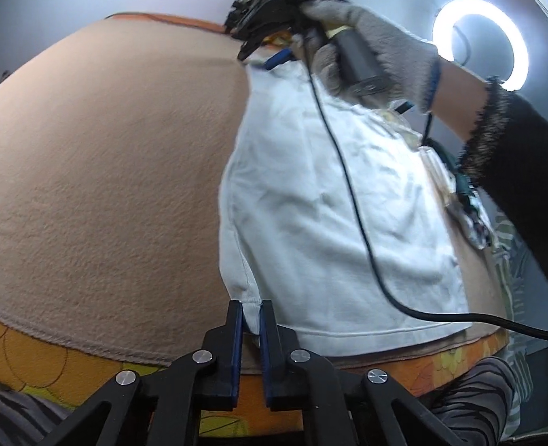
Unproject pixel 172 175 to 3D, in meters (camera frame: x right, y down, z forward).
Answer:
(-0.068, -0.033, 0.158)

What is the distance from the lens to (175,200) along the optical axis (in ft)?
0.492

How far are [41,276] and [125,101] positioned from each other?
159 mm

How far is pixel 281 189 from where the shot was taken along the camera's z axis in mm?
186

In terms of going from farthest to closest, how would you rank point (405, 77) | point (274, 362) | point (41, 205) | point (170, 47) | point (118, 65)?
point (170, 47) → point (118, 65) → point (405, 77) → point (41, 205) → point (274, 362)

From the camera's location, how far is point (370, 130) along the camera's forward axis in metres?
0.357

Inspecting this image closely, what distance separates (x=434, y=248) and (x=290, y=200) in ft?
0.766

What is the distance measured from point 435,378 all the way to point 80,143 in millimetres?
394

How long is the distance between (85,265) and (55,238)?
27 millimetres

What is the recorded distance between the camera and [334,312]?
149mm

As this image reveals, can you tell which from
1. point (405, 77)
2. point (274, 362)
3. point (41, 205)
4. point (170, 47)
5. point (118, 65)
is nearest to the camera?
point (274, 362)

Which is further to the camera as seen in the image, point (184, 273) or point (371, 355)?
point (371, 355)

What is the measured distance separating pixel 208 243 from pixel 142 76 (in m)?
0.188

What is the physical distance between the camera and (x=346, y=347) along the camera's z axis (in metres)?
0.139

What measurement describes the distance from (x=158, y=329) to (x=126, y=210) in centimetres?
7.2

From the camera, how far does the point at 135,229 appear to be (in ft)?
0.417

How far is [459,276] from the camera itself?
29.7cm

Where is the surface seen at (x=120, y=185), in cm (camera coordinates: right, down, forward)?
(-9.6, -2.5, 13.5)

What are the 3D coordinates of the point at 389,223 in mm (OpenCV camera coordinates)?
(124, -1, 248)

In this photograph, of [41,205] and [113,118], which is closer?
[41,205]

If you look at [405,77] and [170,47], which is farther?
[170,47]

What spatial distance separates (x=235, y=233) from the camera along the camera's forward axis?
149 mm

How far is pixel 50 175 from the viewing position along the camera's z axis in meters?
0.113
